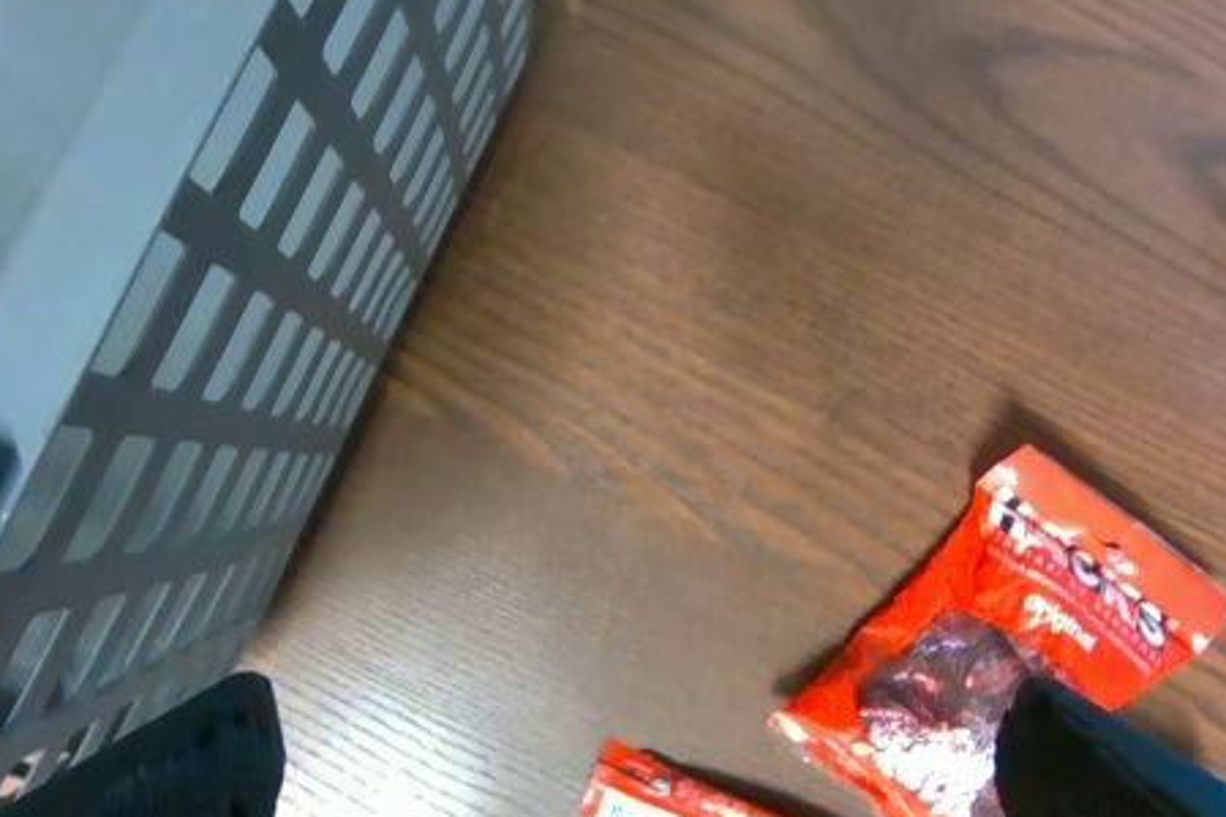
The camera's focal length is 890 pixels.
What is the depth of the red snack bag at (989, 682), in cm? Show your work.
Actual size ≈ 15.4 cm
Opposite edges: (880, 810), (1130, 519)
Size in the image = √((1130 - 880)² + (810 - 519)²) = 384 px
Distance from the camera = focal length · actual size / size in the image = 890 · 15.4 / 384 = 35.7 cm
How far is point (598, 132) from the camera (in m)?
0.40
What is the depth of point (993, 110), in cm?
40.4
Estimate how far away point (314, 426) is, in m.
0.28
